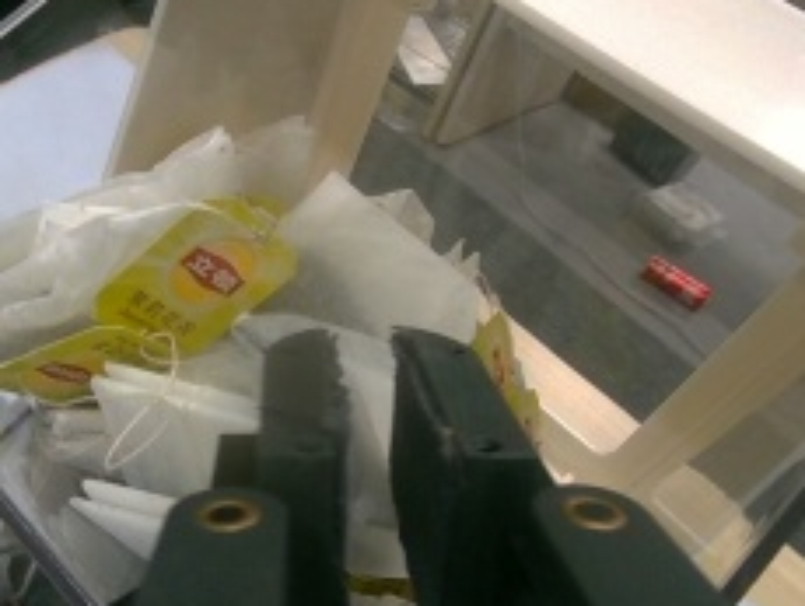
1. Along whichever side is longest, how long is the yellow-tagged tea bag at x=208, y=271?
A: 19 millimetres B: 12 millimetres C: 48 millimetres D: 30 millimetres
D
2. Give the depth of the yellow-tagged tea bag at x=208, y=271 relative to the camera.
A: 132 millimetres B: 339 millimetres C: 212 millimetres
A
